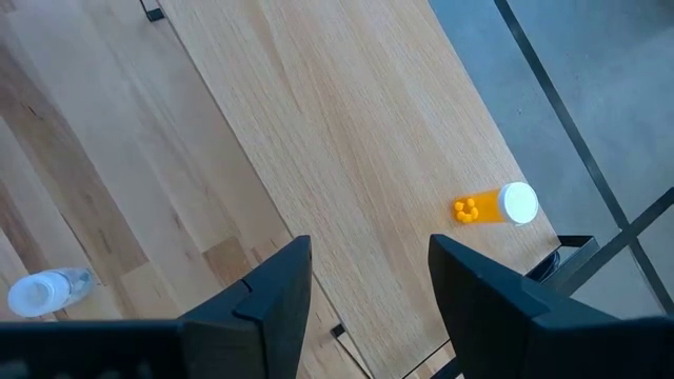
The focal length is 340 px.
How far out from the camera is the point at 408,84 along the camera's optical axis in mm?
272

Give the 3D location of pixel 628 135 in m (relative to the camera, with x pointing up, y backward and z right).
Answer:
(0.284, -1.771, 1.494)

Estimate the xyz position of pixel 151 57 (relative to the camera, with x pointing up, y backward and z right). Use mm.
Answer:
(140, -358, -205)

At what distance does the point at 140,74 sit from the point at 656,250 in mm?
2283

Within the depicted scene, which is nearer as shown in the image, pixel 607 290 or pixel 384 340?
pixel 384 340

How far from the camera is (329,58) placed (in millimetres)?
257

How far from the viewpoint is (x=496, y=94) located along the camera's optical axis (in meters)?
1.562

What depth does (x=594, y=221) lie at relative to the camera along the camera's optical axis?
1.616m

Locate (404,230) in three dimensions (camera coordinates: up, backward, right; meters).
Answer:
(-0.031, -0.256, 0.046)

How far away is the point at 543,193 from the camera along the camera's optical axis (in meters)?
1.558

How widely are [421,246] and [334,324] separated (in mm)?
175

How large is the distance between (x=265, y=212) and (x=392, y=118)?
18.2 centimetres

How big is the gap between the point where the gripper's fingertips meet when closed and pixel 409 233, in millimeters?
153

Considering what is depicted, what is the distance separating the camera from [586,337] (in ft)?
0.153

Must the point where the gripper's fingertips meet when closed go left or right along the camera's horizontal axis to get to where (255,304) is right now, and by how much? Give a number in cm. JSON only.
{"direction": "left", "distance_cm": 2.7}

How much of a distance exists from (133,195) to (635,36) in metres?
2.564

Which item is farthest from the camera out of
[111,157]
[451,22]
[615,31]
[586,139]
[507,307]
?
[615,31]

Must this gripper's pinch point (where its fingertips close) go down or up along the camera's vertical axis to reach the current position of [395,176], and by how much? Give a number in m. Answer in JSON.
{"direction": "up", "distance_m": 0.028}

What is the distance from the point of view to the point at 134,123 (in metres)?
0.345

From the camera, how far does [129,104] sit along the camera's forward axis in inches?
13.62

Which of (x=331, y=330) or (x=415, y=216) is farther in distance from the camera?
(x=331, y=330)

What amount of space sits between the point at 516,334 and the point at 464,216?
0.687ft

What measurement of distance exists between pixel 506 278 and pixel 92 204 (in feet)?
1.233

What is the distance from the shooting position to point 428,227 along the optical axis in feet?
0.858

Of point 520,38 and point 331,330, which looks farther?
point 520,38

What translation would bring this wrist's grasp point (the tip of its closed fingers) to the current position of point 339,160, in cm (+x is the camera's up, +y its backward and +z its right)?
(3.9, -14.0, -1.4)

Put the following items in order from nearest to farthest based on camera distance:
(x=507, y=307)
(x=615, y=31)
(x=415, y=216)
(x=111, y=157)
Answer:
(x=507, y=307), (x=415, y=216), (x=111, y=157), (x=615, y=31)
